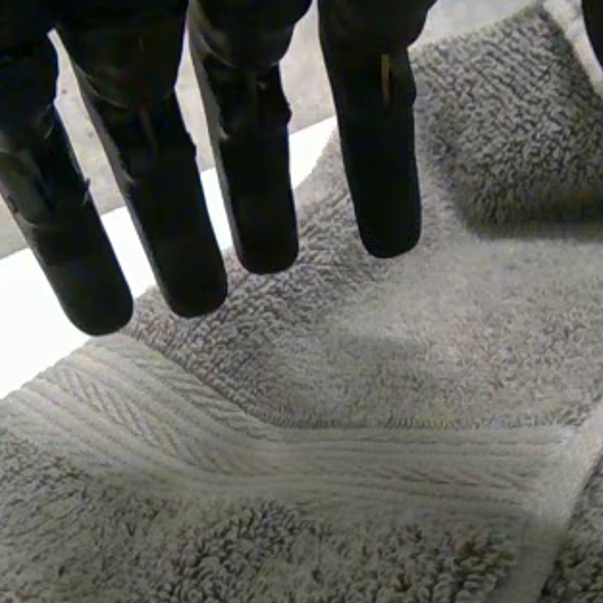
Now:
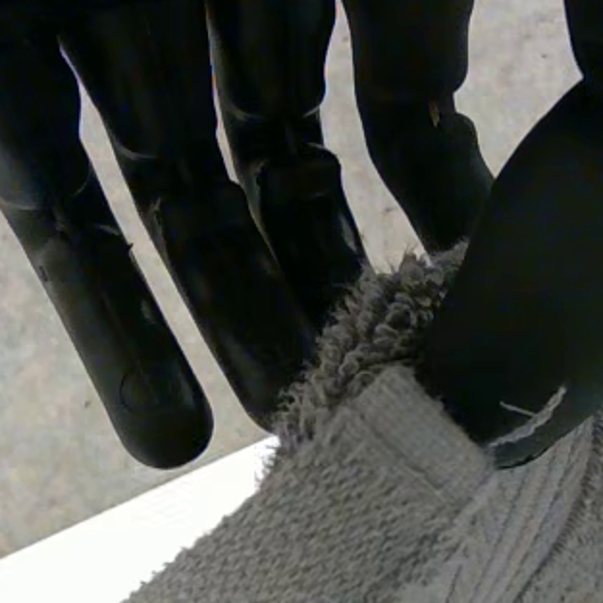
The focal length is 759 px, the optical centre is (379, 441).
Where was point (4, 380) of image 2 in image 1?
out of view
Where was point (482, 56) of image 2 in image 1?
out of view
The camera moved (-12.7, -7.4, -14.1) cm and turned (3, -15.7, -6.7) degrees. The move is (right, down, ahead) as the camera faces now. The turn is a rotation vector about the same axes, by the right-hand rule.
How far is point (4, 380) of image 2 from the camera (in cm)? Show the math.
Same point in image 1: out of view, so can't triangulate
Estimated depth ≈ 66.5 cm
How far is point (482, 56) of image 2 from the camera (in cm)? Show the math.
Same point in image 1: out of view, so can't triangulate
Estimated depth ≈ 77.2 cm
